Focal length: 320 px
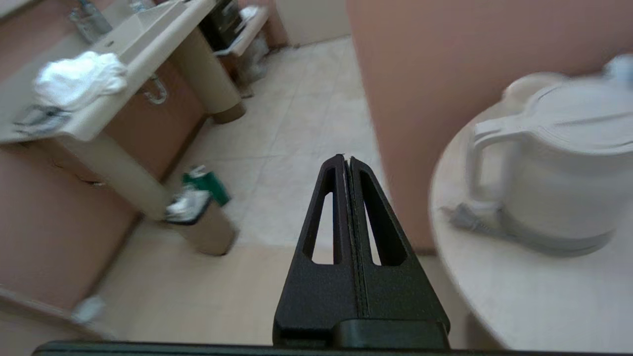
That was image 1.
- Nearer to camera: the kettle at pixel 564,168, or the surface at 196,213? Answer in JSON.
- {"value": "kettle at pixel 564,168"}
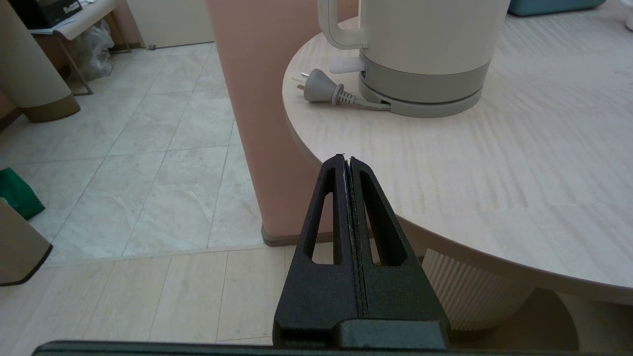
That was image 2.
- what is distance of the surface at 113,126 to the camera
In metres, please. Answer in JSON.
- {"value_m": 1.70}
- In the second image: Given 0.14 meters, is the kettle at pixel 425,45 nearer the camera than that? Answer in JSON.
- {"value": false}
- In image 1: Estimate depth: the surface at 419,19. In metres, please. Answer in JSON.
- {"value_m": 0.62}
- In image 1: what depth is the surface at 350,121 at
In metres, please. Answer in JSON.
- {"value_m": 1.90}
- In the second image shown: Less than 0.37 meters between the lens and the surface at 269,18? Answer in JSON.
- {"value": false}
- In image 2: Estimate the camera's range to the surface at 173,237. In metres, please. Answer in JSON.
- {"value_m": 1.16}
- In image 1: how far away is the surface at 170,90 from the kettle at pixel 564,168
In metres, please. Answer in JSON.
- {"value_m": 2.22}
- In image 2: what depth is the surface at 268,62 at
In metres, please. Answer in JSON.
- {"value_m": 0.70}
